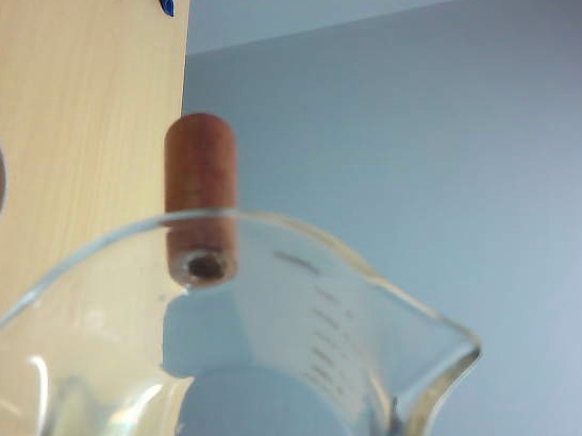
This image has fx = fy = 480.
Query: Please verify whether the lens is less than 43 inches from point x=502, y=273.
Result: No.
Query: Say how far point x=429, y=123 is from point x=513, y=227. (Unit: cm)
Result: 55.0 centimeters.
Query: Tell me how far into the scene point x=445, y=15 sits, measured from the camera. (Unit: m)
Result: 2.232 meters.
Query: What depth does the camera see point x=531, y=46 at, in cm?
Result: 200.8 centimeters.
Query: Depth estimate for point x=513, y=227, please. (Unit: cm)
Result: 166.4 centimeters.
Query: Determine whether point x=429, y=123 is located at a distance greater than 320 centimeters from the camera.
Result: No.
